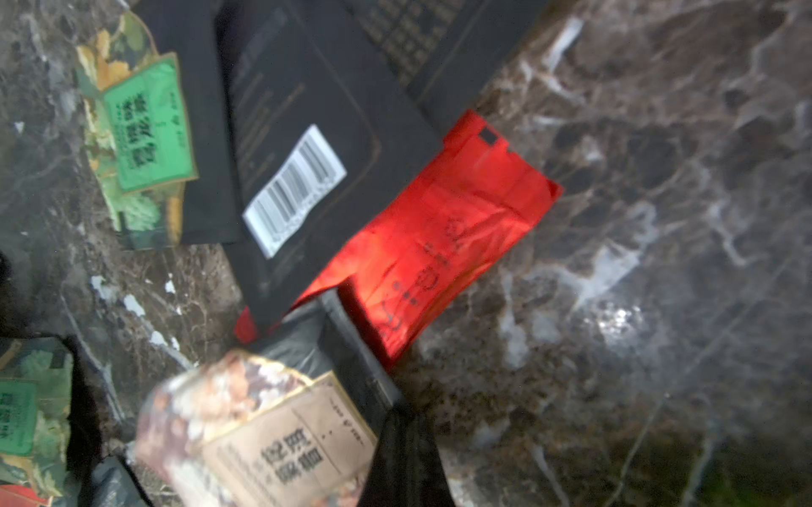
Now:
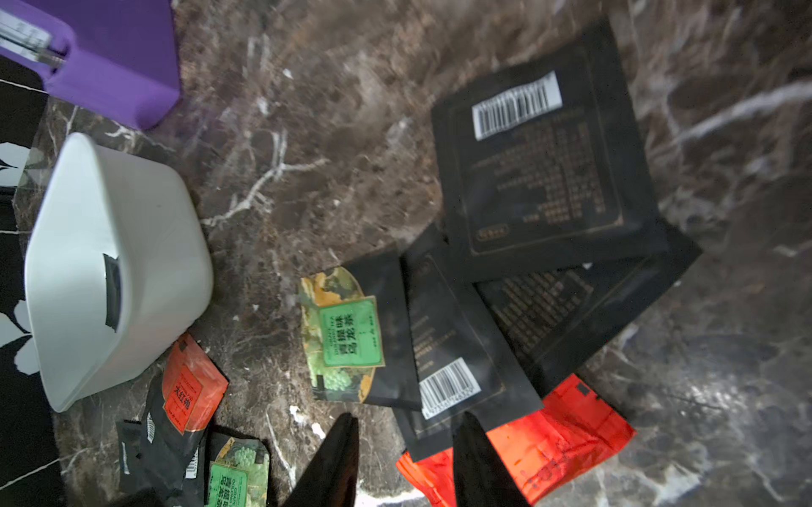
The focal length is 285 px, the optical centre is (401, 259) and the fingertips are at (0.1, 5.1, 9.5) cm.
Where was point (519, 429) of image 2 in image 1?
[393, 215]
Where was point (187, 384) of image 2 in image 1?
out of view
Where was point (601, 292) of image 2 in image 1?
out of view
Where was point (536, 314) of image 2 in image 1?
[422, 9]
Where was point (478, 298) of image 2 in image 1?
[337, 4]
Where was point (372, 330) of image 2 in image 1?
[176, 118]
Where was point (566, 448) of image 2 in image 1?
[459, 233]
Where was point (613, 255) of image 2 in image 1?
out of view
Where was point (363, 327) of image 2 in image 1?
[161, 113]
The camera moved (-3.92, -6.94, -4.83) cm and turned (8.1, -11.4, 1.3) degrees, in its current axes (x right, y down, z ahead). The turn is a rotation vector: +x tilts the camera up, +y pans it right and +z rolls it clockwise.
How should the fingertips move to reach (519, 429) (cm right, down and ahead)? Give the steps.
In image 1: (393, 215)
Lens distortion: small
Without the rotation = (393, 215) rotated by (-8.1, 11.4, -1.3) degrees = (449, 255)
Parallax in y = 255 - 429 = -174 px
Pixels from centre = 255 - 259 = -4 px
Depth = (focal length × move down - pixels from centre × move ahead) / parallax = (285 × (-6.94) - (-4) × (-4.83)) / (-174) = (-1977.9 - 19.32) / (-174) = -1997.22 / (-174) = 11.5 cm
Right of the camera ≈ 4.8 cm
Down from the camera ≈ 6.4 cm
Offset = (right, down, depth) - fingertips = (4.8, 6.4, 11.5) - (0.1, 5.1, 9.5) = (4.7, 1.3, 2.0) cm
Between the fingers? no
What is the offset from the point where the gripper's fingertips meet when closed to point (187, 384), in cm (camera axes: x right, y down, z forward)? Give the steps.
In image 1: out of view, so can't triangulate
Depth ≈ 26.1 cm
Right of the camera ≈ -19.7 cm
Down from the camera ≈ 10.6 cm
Offset = (right, down, depth) - fingertips = (-19.7, 10.6, 26.1) - (0.1, 5.1, 9.5) = (-19.8, 5.5, 16.6) cm
Between the fingers? no
